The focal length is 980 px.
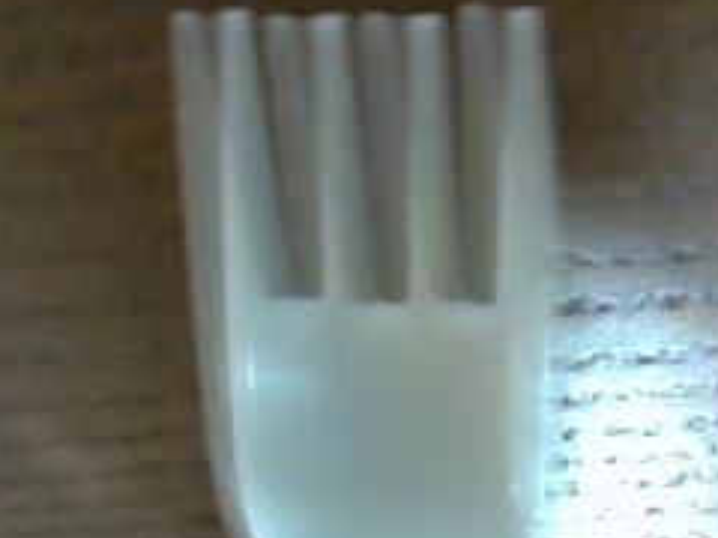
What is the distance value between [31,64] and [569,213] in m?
0.040

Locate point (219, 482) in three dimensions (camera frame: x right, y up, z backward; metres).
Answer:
(-0.012, -0.018, -0.083)

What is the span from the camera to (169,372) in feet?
0.262

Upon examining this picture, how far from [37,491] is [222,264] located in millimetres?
30

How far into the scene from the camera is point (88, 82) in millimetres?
70

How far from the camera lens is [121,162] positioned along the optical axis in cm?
7.2

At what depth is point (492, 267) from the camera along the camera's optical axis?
72mm

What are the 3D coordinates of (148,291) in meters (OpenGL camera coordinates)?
(-0.017, -0.002, -0.077)

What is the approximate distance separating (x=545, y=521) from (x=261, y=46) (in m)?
0.048

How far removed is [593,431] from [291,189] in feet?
0.110

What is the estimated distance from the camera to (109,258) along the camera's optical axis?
75 mm

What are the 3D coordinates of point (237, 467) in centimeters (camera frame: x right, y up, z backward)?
(-1.0, -1.6, -7.8)

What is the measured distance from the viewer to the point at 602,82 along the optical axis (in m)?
0.070

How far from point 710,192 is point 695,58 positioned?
1.0 centimetres

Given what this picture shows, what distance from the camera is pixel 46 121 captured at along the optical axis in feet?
0.232

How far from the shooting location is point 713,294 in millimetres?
77

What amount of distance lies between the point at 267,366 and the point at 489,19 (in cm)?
3.0

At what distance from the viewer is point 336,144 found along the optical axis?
0.068m
